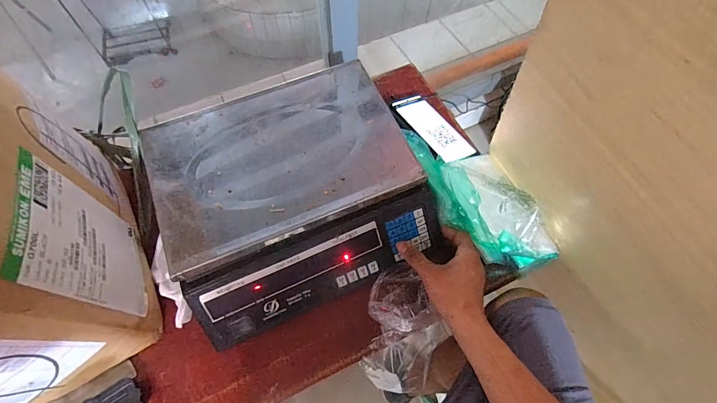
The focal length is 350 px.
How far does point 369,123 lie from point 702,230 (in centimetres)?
36.8

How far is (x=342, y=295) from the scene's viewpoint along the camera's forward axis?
48.0cm

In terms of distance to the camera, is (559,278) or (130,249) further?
(559,278)

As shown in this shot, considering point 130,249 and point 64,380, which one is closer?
point 64,380

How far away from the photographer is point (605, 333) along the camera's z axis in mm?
512

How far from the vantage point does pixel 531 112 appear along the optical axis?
430mm

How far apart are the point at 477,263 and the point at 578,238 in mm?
146

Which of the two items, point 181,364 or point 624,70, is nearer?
point 624,70

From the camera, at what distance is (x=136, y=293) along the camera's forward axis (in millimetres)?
437

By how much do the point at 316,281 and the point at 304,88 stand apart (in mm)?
284

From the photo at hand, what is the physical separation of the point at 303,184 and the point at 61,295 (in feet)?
0.87

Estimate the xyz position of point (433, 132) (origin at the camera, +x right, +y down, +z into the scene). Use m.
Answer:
(0.129, -0.119, 0.597)

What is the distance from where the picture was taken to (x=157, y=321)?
18.63 inches

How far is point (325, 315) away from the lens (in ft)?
1.56

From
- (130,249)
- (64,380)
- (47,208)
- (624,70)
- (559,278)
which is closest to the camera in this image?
(624,70)

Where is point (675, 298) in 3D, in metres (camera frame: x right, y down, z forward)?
(0.323, 0.099, 0.352)

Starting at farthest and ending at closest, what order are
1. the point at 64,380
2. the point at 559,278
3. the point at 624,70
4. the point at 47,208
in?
1. the point at 559,278
2. the point at 64,380
3. the point at 47,208
4. the point at 624,70

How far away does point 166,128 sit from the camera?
49.1cm

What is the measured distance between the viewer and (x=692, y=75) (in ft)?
0.79

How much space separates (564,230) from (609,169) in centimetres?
15.8

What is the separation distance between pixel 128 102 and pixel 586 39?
1.795 ft

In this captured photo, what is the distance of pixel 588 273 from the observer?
0.48 metres

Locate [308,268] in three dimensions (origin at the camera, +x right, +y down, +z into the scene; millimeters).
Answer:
(-66, 90, 460)
